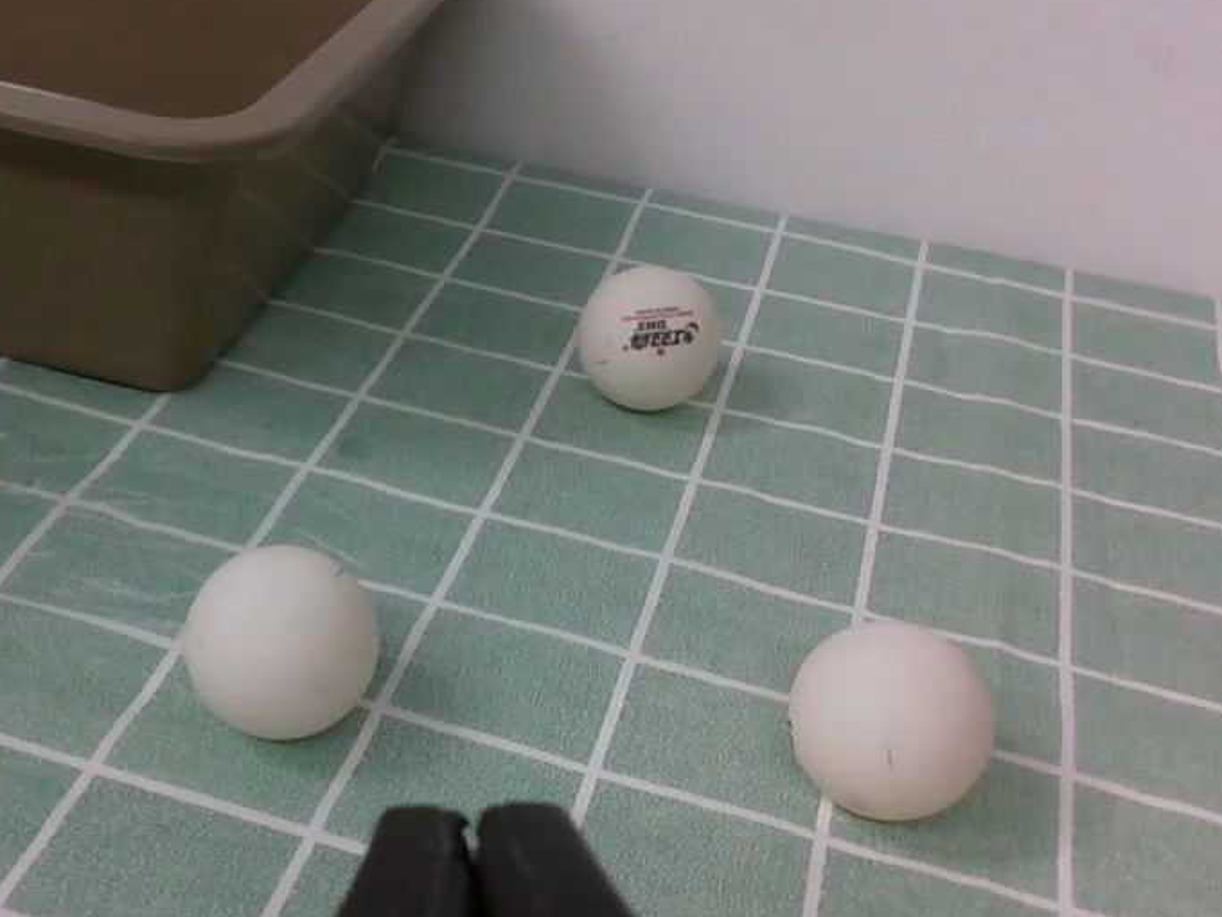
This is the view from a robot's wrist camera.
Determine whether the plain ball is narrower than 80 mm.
Yes
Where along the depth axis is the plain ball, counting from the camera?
323 mm
